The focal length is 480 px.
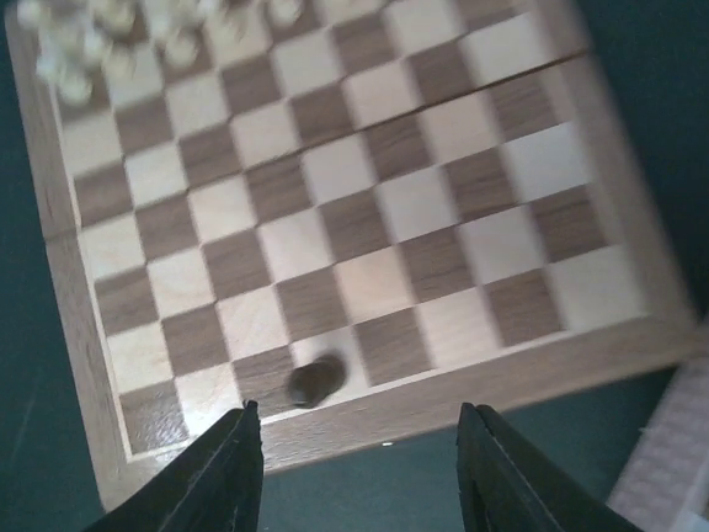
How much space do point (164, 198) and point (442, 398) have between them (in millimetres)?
168

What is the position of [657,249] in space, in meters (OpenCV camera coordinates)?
(0.132, -0.007, 0.210)

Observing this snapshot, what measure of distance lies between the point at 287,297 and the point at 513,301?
0.342 ft

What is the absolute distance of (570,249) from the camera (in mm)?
215

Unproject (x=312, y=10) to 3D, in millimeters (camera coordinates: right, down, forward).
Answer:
(-22, -131, 245)

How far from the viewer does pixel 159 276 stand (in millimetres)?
240

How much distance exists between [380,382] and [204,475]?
16.2 cm

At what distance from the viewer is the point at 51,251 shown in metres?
0.251

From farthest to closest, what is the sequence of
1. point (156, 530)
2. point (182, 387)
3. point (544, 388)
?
point (182, 387)
point (544, 388)
point (156, 530)

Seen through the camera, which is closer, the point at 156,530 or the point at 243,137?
the point at 156,530

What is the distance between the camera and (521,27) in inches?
9.01

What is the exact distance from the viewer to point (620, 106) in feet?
0.798

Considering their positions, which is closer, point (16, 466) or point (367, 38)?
point (367, 38)

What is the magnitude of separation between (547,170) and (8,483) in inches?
13.05

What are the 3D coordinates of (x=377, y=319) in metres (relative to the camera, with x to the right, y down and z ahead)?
(0.010, 0.025, 0.224)

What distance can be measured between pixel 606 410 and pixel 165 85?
27.5 cm

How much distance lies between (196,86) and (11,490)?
246 millimetres

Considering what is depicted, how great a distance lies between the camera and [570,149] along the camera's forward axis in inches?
8.65

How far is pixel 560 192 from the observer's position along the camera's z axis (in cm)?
21.8

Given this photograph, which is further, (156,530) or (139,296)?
(139,296)

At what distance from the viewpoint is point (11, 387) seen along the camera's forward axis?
0.272m

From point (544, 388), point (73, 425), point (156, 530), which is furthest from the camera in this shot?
point (73, 425)

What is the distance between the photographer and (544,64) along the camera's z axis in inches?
8.88
